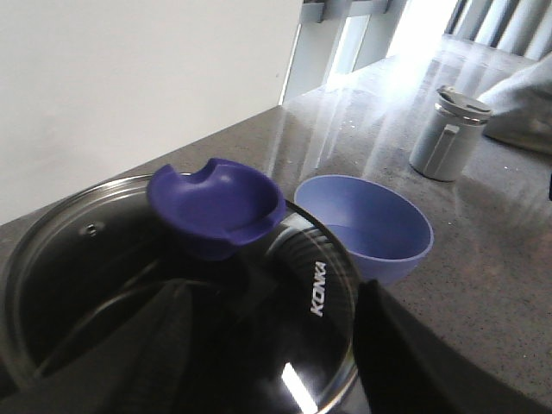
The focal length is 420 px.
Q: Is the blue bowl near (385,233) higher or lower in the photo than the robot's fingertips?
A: higher
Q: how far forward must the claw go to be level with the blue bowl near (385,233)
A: 359 mm
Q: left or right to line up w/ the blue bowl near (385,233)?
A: right
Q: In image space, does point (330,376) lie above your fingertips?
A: no
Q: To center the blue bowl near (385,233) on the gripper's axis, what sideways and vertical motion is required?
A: right: 136 mm; down: 155 mm
